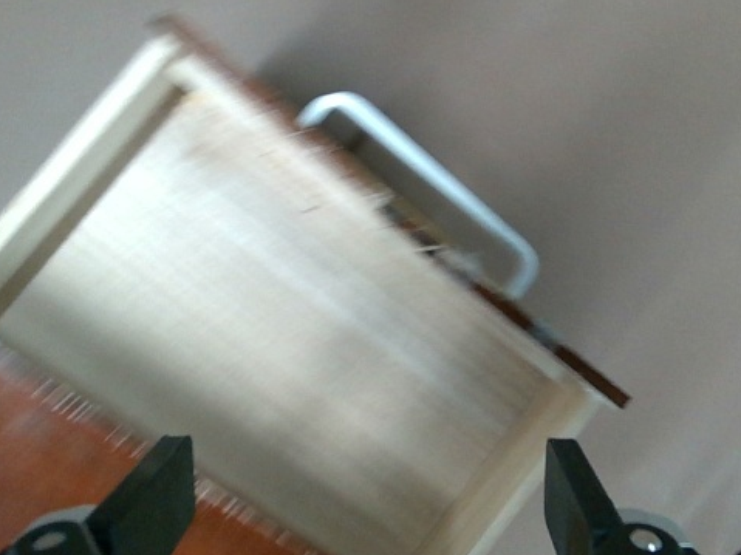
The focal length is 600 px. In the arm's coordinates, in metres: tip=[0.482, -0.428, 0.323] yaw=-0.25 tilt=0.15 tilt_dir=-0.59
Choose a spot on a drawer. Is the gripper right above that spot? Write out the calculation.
Drawer: at (294, 330)
Going straight down, the gripper lands at: (344, 281)
Gap right in the picture ≈ -0.032 m
Gap up in the picture ≈ -0.029 m
Picture right, in the arm's axes = (cos(yaw), sin(yaw)) = (cos(-0.25), sin(-0.25)) = (0.969, -0.247)
Picture up, in the arm's axes = (-sin(yaw), cos(yaw)) = (0.247, 0.969)
Move = gap right × picture right + gap up × picture up = -0.032 × (0.969, -0.247) + (-0.029) × (0.247, 0.969) = (-0.038, -0.020) m
New position = tip + move = (0.482, -0.428) + (-0.038, -0.020) = (0.444, -0.448) m
Length of the move = √((-0.038)² + (-0.020)²) = 0.043 m
Lined up (within 0.02 m)? 0.043 ≥ 0.02, so no
